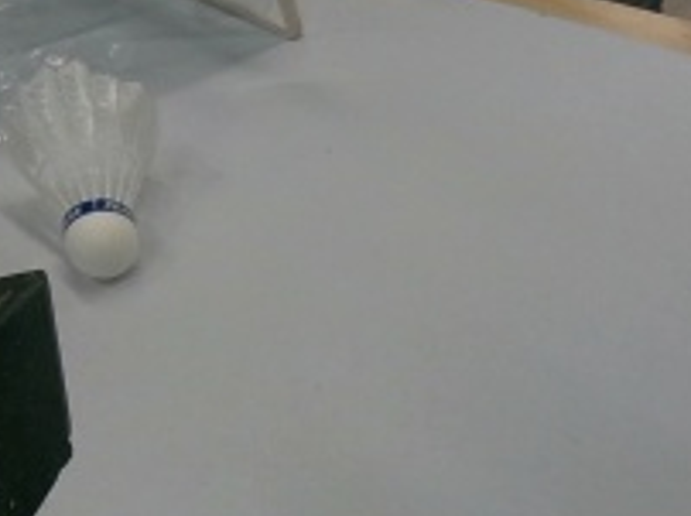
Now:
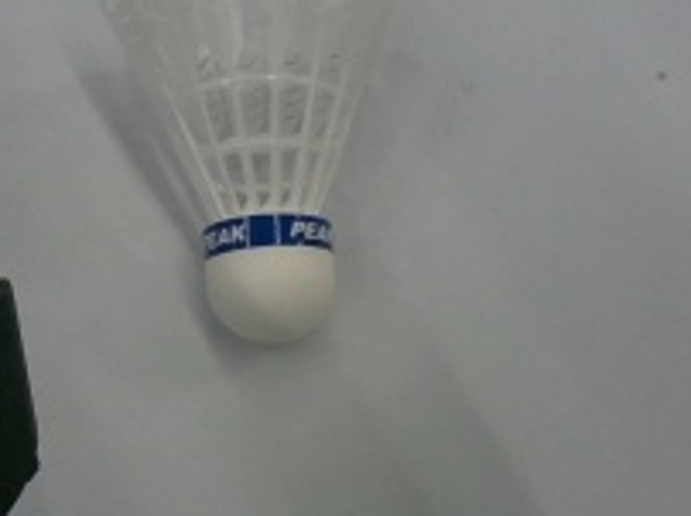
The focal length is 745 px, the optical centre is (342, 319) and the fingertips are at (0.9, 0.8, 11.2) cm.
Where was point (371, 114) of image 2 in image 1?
[164, 192]
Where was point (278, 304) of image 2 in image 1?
[104, 241]
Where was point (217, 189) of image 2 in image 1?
[67, 199]
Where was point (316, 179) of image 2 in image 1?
[120, 186]
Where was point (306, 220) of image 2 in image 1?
[114, 203]
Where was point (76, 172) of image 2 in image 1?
out of view
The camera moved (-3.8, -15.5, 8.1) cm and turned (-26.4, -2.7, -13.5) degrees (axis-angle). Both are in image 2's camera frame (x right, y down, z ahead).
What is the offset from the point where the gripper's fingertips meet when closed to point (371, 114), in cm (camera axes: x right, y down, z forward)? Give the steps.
In image 1: (164, 192)
Lens distortion: small
Corrected for the turn = (164, 192) rotated by (26.4, 2.7, 13.5) degrees = (253, -264)
Shift in y = -264 − 114 = -378 px
Pixels from centre = -264 − 319 = -583 px
Depth = (focal length × move down − pixels from centre × move ahead) / shift = (745 × (-15.5) − (-583) × 8.1) / (-378) = (-11547.5 − (-4722.3)) / (-378) = -6825.2 / (-378) = 18.1 cm
Right of the camera = (x − centre x) × depth / focal length = (371 − 342) × 18.1 / 745 = 0.7 cm
Down from the camera = (y − centre y) × depth / focal length = (114 − 319) × 18.1 / 745 = -5.0 cm
Offset = (right, down, depth) − fingertips = (0.7, -5.0, 18.1) − (0.9, 0.8, 11.2) = (-0.2, -5.8, 6.9) cm
Is that point where the fingertips would close? no
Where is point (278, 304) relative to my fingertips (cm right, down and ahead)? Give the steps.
In image 1: (104, 241)
Lens distortion: small
Corrected for the turn = (104, 241) rotated by (26.4, 2.7, 13.5) degrees = (175, -210)
Shift in y = -210 − 304 = -514 px
Pixels from centre = -210 − 319 = -529 px
Depth = (focal length × move down − pixels from centre × move ahead) / shift = (745 × (-15.5) − (-529) × 8.1) / (-514) = (-11547.5 − (-4284.9)) / (-514) = -7262.6 / (-514) = 14.1 cm
Right of the camera = (x − centre x) × depth / focal length = (278 − 342) × 14.1 / 745 = -1.2 cm
Down from the camera = (y − centre y) × depth / focal length = (304 − 319) × 14.1 / 745 = -0.3 cm
Offset = (right, down, depth) − fingertips = (-1.2, -0.3, 14.1) − (0.9, 0.8, 11.2) = (-2.1, -1.1, 2.9) cm
Is that point where the fingertips would close? no
